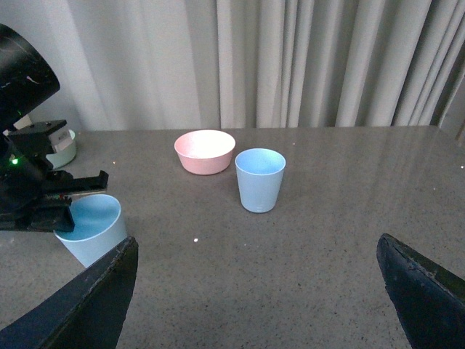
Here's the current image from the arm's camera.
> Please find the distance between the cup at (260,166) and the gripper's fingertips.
38.7 cm away.
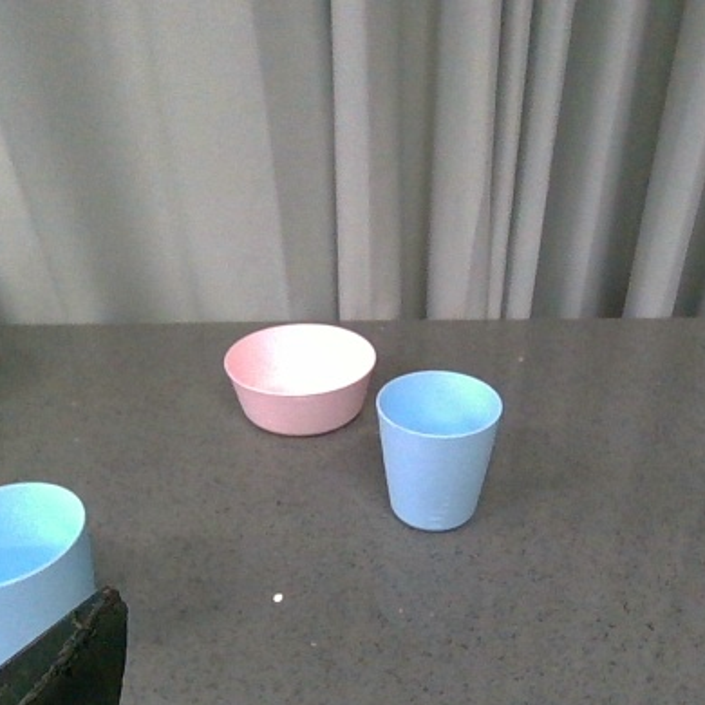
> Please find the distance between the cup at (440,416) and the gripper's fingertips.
38.8 cm away.
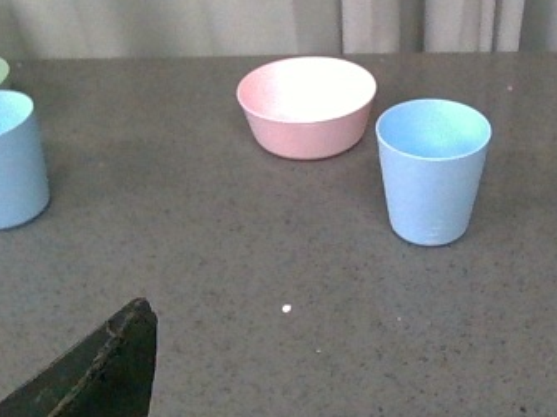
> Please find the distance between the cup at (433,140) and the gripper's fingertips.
38.8 cm away.
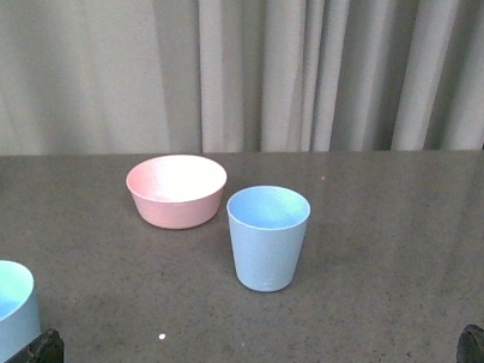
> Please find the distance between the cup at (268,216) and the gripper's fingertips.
38.8 cm away.
